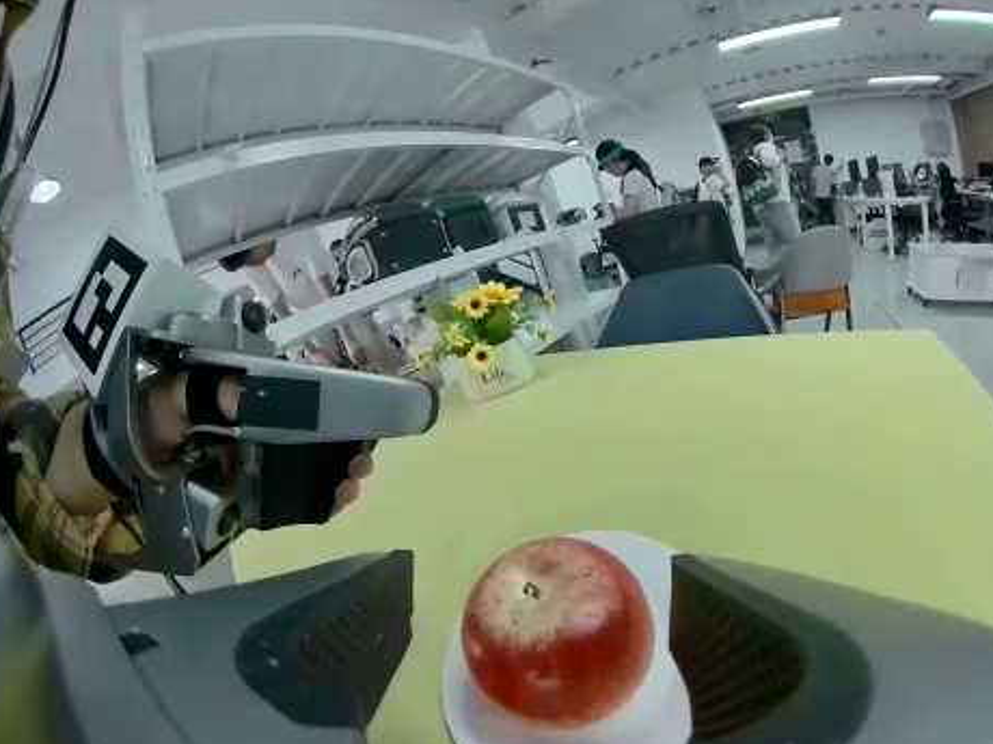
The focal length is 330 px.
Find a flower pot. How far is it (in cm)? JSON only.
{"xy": [510, 369], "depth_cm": 50.3}
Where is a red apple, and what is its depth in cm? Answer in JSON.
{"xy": [558, 617], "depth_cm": 10.0}
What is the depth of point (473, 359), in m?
0.429
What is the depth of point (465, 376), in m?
0.514
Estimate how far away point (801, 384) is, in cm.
27.8
